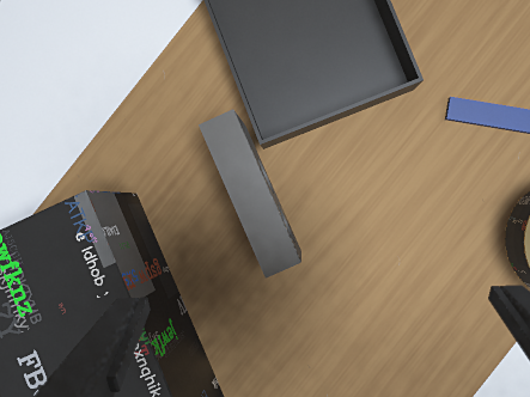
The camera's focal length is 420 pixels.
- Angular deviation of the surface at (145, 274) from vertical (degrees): 0
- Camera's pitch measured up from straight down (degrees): 5
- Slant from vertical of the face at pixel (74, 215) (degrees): 90
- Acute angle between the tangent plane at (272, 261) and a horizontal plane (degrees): 0
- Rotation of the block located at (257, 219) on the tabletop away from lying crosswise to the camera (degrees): 66
